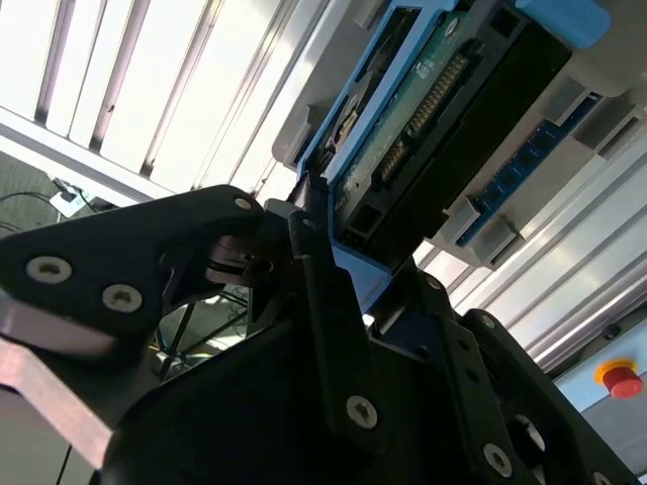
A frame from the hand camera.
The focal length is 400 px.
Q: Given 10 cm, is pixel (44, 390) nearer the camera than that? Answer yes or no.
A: yes
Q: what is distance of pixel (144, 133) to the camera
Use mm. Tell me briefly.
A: Pixel (144, 133) is at a depth of 297 mm.
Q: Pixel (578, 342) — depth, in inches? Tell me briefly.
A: Along the camera's viewing axis, pixel (578, 342) is 16.0 in out.
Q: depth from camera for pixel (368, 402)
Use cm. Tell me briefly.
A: The z-distance from the camera to pixel (368, 402) is 6.7 cm.
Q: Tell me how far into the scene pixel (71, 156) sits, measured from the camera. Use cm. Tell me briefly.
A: The z-distance from the camera to pixel (71, 156) is 30.5 cm.
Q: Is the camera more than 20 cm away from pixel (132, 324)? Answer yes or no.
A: no
